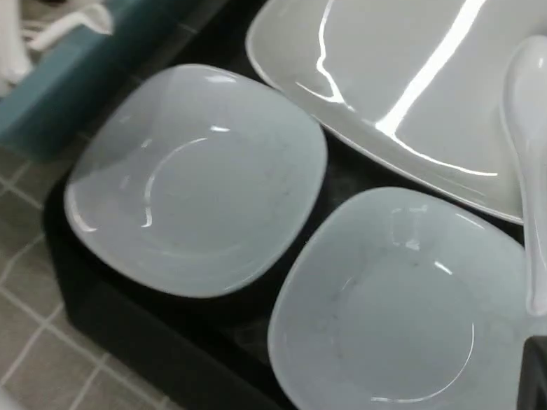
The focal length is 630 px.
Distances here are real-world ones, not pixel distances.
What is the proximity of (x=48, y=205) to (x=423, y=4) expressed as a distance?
261mm

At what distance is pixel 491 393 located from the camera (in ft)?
0.97

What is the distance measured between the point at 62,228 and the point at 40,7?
0.12 m

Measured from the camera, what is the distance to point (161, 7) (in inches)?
14.96

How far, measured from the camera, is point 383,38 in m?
0.40

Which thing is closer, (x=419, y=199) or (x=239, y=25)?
(x=419, y=199)

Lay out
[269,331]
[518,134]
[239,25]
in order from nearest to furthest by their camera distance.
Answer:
[269,331] < [518,134] < [239,25]

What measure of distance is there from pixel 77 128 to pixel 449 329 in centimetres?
24.3

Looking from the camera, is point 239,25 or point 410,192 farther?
point 239,25

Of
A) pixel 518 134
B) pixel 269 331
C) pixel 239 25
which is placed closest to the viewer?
pixel 269 331

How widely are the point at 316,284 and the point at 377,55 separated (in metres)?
0.16

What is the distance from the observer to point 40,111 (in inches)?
13.33

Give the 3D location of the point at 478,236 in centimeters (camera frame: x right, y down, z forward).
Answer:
(10.6, 1.6, 31.9)

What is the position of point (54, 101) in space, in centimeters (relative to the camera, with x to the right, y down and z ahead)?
(-11.3, -5.4, 34.3)

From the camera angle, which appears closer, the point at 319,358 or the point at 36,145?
the point at 319,358

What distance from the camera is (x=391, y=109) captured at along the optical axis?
0.38m

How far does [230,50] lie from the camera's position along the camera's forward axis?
40.7 cm

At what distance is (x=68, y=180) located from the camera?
375 millimetres

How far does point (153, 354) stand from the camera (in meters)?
0.32

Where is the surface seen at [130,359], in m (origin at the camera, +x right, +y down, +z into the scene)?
(-0.071, 0.077, 0.323)

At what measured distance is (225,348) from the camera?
0.32 metres

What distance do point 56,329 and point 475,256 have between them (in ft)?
0.72

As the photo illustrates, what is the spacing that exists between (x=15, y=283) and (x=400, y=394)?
21.2 cm
